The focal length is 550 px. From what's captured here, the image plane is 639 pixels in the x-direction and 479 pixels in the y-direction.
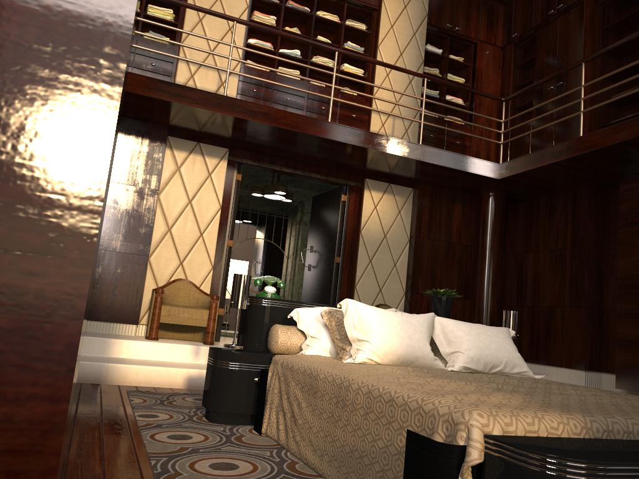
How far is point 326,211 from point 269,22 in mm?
2128

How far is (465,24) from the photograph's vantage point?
6739 mm

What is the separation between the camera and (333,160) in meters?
5.64

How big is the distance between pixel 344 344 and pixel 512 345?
0.86 m

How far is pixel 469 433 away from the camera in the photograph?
129 centimetres

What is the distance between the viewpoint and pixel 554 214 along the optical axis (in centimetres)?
597

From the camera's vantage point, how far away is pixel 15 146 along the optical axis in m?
0.59

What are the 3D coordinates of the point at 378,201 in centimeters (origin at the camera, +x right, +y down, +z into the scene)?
(64, -41, 598)

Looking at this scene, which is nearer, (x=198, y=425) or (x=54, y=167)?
(x=54, y=167)

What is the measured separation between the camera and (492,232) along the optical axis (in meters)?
5.93

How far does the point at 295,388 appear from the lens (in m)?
2.37

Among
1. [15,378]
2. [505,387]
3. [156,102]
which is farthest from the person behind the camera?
[156,102]

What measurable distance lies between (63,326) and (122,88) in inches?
11.0

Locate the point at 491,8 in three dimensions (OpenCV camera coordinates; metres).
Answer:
(2.15, -2.88, 6.91)

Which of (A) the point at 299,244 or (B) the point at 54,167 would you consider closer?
(B) the point at 54,167

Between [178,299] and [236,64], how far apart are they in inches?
94.5

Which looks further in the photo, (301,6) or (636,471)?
(301,6)

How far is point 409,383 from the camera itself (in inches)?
69.8

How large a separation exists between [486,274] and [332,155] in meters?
2.07

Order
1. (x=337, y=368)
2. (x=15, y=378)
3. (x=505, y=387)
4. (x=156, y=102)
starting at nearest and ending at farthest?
(x=15, y=378) → (x=505, y=387) → (x=337, y=368) → (x=156, y=102)

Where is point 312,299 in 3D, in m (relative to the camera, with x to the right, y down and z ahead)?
(-0.07, 0.67, 6.24)

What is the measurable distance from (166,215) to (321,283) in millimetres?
1877

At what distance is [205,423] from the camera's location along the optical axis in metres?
2.71
